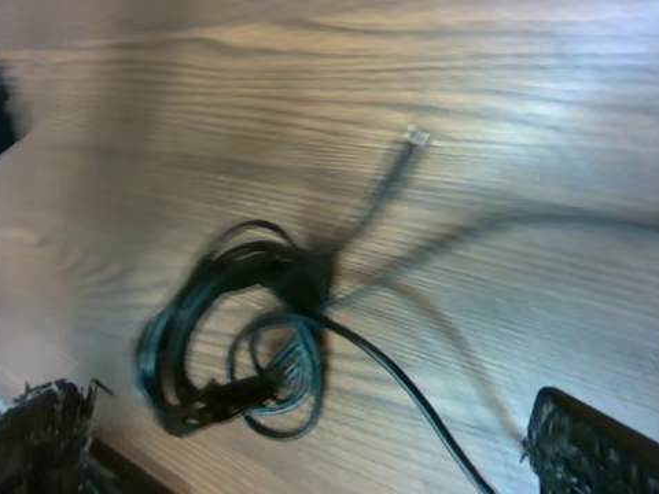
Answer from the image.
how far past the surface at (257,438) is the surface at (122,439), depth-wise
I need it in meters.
0.11
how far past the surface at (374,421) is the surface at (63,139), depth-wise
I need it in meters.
0.11
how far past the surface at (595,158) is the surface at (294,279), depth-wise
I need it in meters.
0.07
